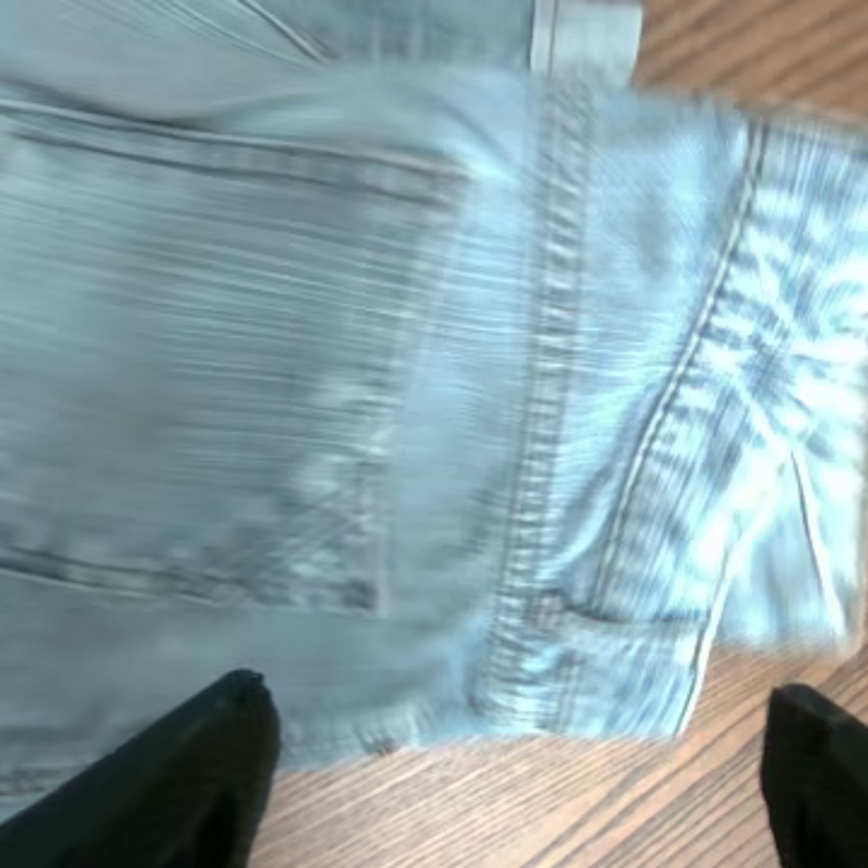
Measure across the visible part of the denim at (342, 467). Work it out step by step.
Actual size ≈ 23.0 cm
Edges: (342, 59), (342, 758)
Apparent size = 758 - 59 = 699 px
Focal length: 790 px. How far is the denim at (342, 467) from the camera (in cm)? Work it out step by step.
Depth = focal length · actual size / apparent size = 790 · 23.0 / 699 = 26.0 cm
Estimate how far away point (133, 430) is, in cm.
23.5
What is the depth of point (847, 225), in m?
0.293
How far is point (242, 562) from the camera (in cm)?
25.2
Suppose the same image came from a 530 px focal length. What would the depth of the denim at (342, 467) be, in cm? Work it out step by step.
Depth = focal length · actual size / apparent size = 530 · 23.0 / 699 = 17.4 cm
